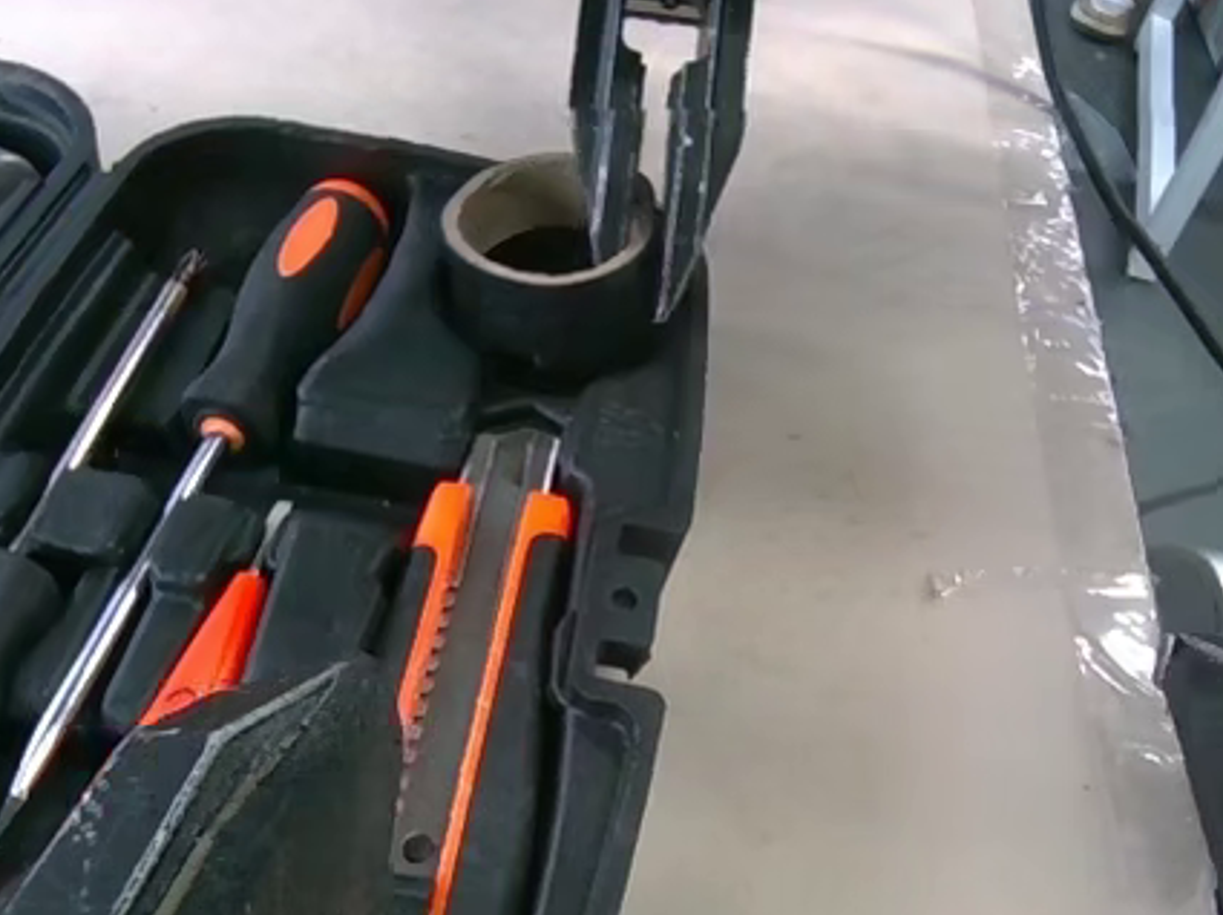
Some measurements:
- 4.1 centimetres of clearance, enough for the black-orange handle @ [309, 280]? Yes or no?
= Yes.
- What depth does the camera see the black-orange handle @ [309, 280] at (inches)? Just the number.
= 9.4
